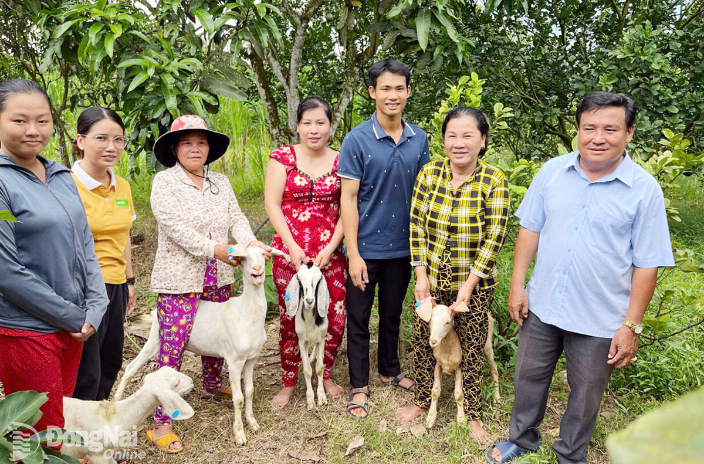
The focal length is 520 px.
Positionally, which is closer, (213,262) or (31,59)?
(213,262)

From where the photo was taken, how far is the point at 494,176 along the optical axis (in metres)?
3.01

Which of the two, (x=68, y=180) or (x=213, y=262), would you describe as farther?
(x=213, y=262)

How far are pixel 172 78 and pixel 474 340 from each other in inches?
98.0

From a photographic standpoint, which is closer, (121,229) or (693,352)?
(121,229)

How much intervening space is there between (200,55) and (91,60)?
37.3 inches

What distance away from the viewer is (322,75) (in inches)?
245

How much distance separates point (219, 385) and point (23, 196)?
6.89ft

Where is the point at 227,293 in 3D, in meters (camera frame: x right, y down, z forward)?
(-0.83, 0.41, 3.45)

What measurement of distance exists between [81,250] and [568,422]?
102 inches

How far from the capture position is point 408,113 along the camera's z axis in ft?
19.9

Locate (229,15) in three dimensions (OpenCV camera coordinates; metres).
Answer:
(-0.81, -1.43, 3.42)

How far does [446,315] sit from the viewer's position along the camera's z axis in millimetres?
2990

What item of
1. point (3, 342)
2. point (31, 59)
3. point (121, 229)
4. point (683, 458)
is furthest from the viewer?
point (31, 59)

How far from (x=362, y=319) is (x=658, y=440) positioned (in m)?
3.21

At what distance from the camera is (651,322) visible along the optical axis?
2809 mm

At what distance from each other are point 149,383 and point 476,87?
8.90ft

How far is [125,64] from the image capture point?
10.4ft

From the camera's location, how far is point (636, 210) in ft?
7.79

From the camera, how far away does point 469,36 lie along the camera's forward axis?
470 centimetres

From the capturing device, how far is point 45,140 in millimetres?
2188

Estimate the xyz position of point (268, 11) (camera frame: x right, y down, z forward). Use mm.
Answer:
(-616, -1625, 3816)

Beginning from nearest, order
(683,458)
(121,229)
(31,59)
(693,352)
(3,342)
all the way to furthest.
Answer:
(683,458)
(3,342)
(121,229)
(693,352)
(31,59)
